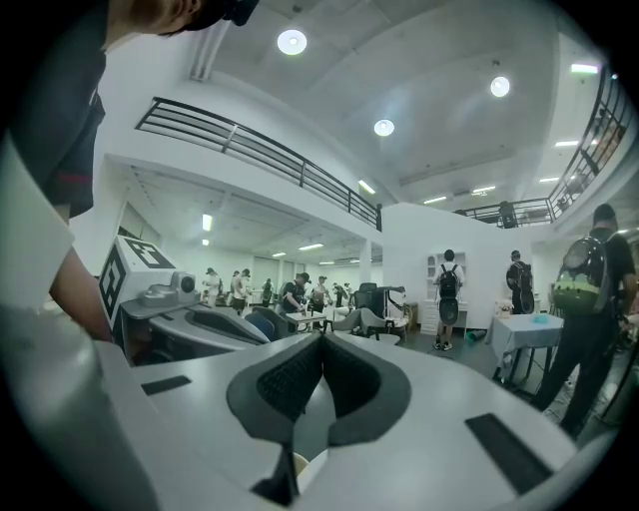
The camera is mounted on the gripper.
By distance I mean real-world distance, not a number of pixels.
Q: distance between the spot at pixel column 399, row 319 and the spot at pixel column 458, row 220?
=> roughly 10.3 feet
Which of these is closer to the viewer: the spot at pixel column 372, row 247 or the spot at pixel column 458, row 220?
=> the spot at pixel column 458, row 220
Could you estimate how far the spot at pixel column 399, row 319 is from the camera?
=> roughly 8.9 feet
What's the distance from my viewpoint to the spot at pixel column 404, row 260?
=> roughly 13.8 feet
what is distance of the spot at pixel column 187, row 259 to the camera
=> roughly 15.2 feet
Between the spot at pixel column 404, row 260 and the spot at pixel column 400, row 188, how far is it?
=> roughly 16.9 feet
The spot at pixel column 385, row 212 and the spot at pixel column 400, row 188: which of them is farther from the lens?
=> the spot at pixel column 400, row 188
Give me the direct distance from the spot at pixel column 372, row 247 to the spot at pixel column 187, row 259.
=> roughly 22.7 feet
